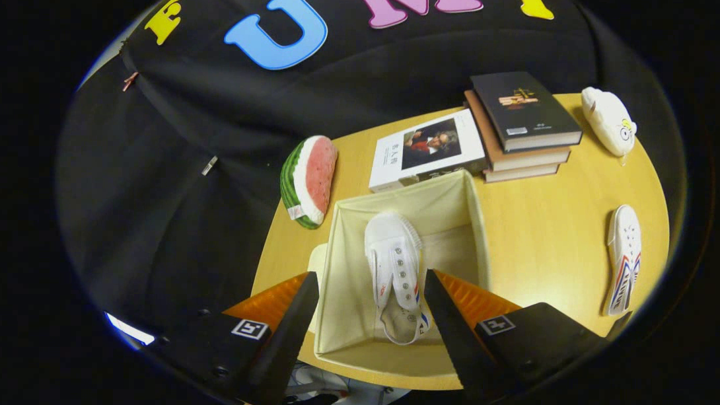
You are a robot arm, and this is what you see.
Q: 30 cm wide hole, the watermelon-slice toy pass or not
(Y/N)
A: Y
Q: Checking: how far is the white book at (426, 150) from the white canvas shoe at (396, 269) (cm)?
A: 29.9 cm
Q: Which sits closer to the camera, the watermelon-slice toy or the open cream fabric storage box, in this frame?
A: the open cream fabric storage box
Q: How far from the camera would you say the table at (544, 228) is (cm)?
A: 29.9 cm
